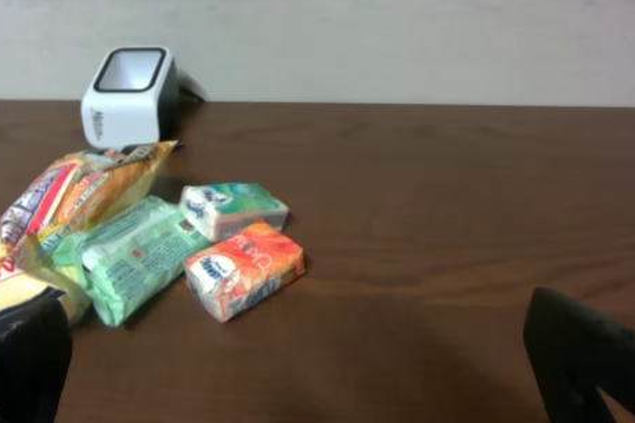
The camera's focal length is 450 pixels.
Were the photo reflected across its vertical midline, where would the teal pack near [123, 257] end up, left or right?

Right

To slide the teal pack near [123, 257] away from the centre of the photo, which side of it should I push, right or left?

Right

